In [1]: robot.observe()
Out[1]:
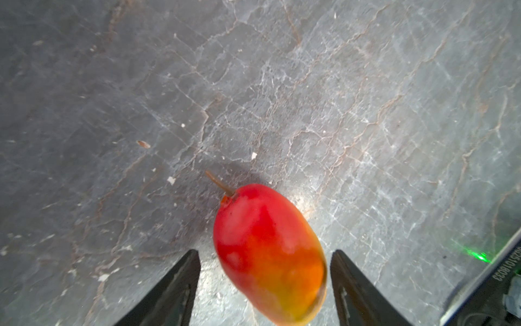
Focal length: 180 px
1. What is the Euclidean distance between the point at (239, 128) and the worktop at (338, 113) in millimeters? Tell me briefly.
approx 74 millimeters
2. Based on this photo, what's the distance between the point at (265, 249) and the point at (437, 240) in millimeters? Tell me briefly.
approx 179 millimeters
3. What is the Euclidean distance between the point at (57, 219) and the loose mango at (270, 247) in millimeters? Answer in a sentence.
The distance is about 118 millimeters.
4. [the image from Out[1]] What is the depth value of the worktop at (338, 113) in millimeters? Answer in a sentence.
The worktop at (338, 113) sits about 134 millimeters away.
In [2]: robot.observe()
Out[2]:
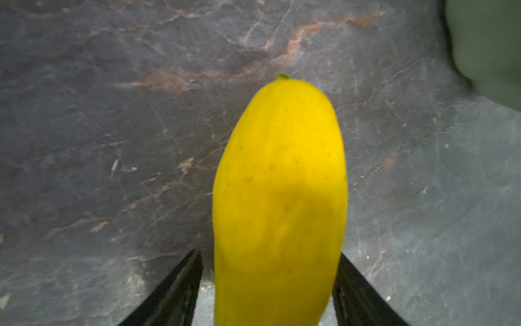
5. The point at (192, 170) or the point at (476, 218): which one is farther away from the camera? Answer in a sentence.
That's the point at (476, 218).
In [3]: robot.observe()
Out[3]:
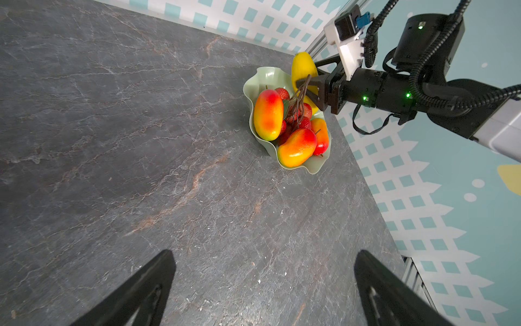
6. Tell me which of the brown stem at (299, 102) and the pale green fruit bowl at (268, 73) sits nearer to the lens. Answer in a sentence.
Pretty sure it's the brown stem.
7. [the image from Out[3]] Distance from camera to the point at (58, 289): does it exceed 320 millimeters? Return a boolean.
false
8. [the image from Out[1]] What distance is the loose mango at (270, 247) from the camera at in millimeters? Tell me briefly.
Roughly 80 millimeters from the viewpoint.
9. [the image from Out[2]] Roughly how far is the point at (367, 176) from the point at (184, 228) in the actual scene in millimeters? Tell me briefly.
~132 millimeters
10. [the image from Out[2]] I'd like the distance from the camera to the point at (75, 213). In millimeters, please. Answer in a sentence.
Its depth is about 82 millimeters.
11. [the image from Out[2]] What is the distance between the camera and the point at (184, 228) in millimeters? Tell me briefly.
Depth: 98 millimeters.
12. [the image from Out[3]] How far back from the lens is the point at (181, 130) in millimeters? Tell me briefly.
Maybe 290 millimeters.
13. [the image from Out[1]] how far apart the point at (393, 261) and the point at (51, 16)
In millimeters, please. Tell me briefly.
Around 272 millimeters, point to point.
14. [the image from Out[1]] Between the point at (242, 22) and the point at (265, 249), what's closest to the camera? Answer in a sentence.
The point at (265, 249) is closer.
